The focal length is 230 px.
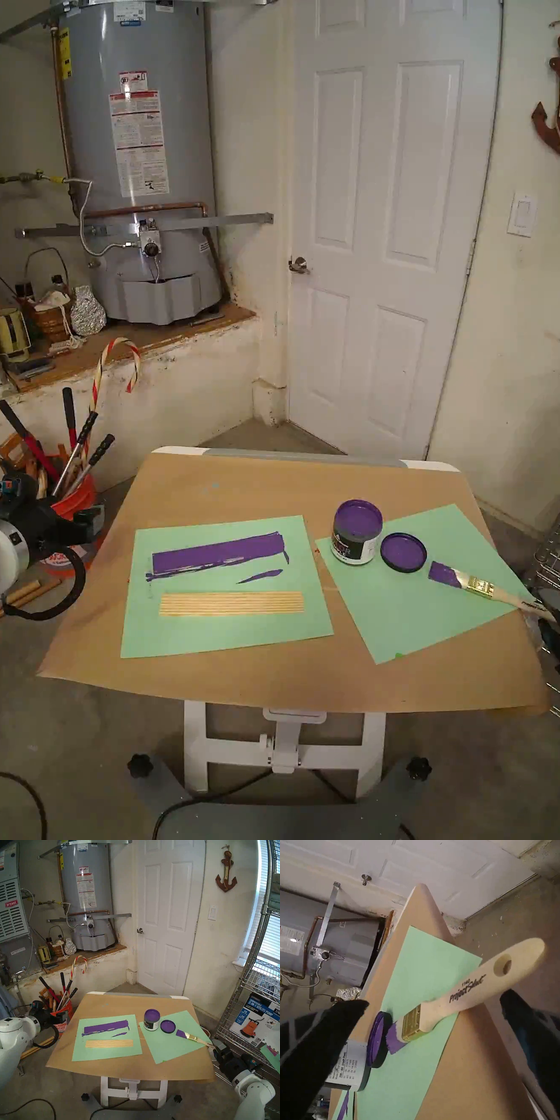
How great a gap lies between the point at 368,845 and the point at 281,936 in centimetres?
96.0

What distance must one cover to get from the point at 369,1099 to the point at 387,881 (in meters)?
1.446

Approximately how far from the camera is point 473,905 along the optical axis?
1550 millimetres

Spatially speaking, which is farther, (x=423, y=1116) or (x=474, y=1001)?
(x=423, y=1116)

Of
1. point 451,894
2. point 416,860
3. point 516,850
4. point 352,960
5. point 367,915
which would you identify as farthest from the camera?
point 367,915

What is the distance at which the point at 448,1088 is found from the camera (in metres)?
0.141

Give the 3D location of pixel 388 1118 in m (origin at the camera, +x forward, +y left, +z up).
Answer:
(0.217, 0.030, -0.132)

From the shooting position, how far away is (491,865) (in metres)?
1.115

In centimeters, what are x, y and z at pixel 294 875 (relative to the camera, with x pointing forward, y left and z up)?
(155.5, 95.8, 76.2)

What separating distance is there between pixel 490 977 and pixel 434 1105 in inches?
3.70

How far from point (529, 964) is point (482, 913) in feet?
5.324

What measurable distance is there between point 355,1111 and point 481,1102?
0.306 m

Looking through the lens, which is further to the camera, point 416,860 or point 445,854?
point 416,860

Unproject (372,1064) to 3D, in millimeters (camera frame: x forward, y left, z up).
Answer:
(285, 58, -104)

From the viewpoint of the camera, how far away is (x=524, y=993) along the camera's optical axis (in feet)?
3.472

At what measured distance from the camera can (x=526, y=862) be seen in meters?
0.939

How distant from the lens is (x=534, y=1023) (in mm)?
86

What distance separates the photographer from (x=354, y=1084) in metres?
0.320

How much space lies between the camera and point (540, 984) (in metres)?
0.983

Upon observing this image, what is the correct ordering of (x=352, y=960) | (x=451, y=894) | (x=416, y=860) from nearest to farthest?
1. (x=416, y=860)
2. (x=451, y=894)
3. (x=352, y=960)

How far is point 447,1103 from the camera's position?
0.137 m

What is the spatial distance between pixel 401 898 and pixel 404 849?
1.727 ft
